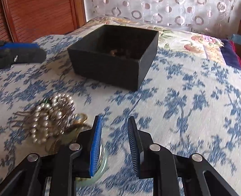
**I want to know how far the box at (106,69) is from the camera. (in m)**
around 0.207 metres

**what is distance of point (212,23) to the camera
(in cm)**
around 143.4 centimetres

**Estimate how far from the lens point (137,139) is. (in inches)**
around 3.6 inches

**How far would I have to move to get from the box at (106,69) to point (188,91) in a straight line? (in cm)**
around 13.8 centimetres

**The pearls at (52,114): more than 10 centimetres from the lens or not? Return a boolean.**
true

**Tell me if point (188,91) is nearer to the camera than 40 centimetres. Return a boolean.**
true

